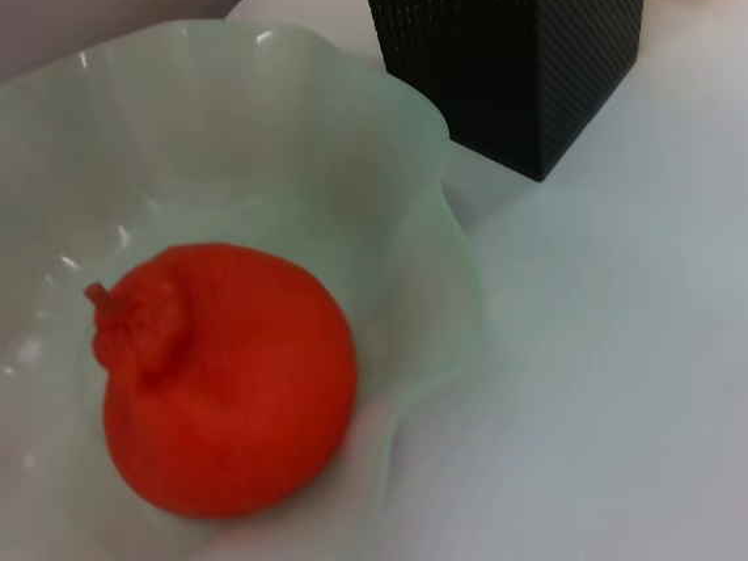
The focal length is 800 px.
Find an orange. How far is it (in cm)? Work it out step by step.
Pixel: (224, 384)
Edge pixels: (210, 244), (245, 514)
Apparent size = sqrt((245 - 210)^2 + (514 - 244)^2) = 272 px
Actual size ≈ 8.2 cm
Depth = focal length * actual size / apparent size = 800 * 8.2 / 272 = 24.1 cm
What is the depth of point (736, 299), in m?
0.266
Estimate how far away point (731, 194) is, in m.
0.285
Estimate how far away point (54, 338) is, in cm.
29.8
